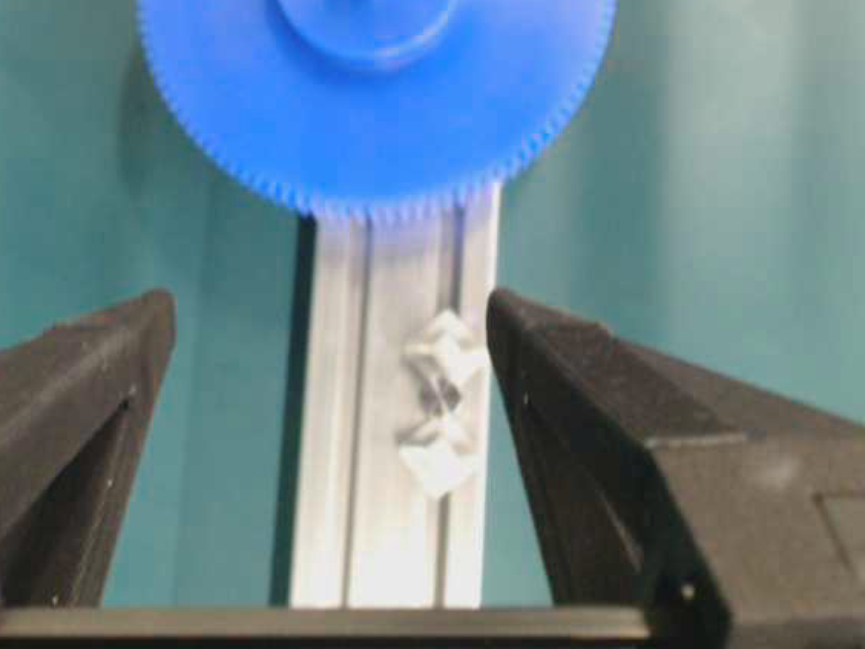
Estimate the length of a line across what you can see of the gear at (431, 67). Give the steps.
Actual size ≈ 14.4 cm
Edge pixels: (151, 67), (597, 67)
Apparent size = 597 - 151 = 446 px
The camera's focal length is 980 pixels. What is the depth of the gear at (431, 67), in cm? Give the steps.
Depth = focal length · actual size / apparent size = 980 · 14.4 / 446 = 31.6 cm
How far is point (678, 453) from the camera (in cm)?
9.6
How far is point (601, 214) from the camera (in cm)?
34.6
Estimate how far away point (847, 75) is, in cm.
35.0
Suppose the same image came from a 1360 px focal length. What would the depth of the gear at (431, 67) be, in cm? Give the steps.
Depth = focal length · actual size / apparent size = 1360 · 14.4 / 446 = 43.9 cm
